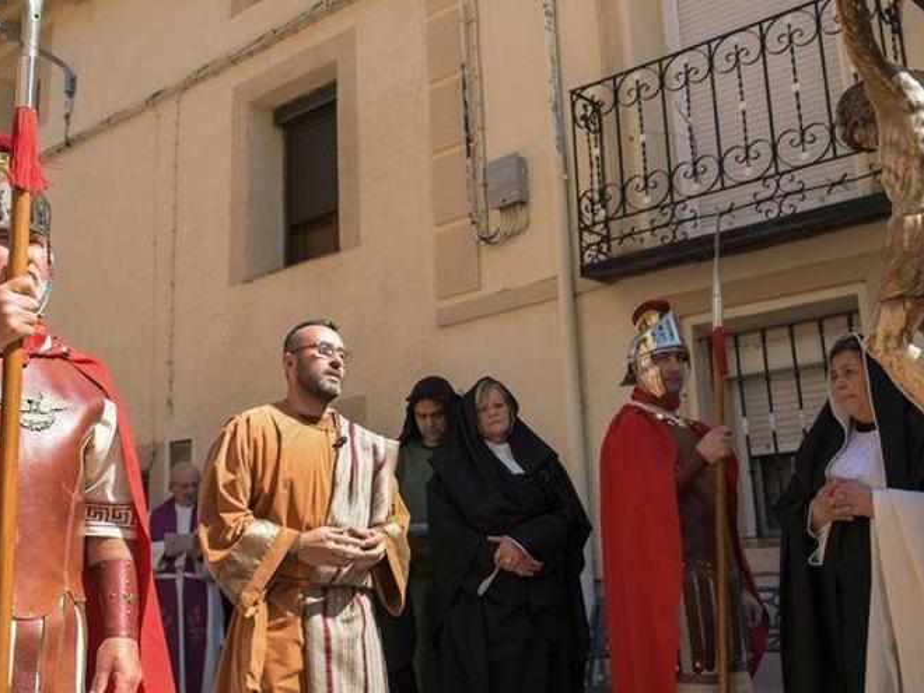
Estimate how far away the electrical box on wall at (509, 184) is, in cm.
637.9
